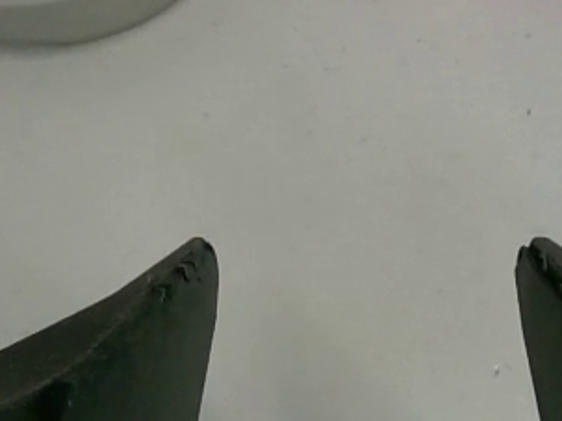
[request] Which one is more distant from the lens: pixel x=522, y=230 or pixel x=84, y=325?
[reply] Pixel x=522, y=230 is further away.
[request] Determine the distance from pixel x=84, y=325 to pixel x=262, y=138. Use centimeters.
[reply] Roughly 23.9 cm.
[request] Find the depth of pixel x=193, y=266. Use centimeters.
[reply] 13.4 cm, roughly.
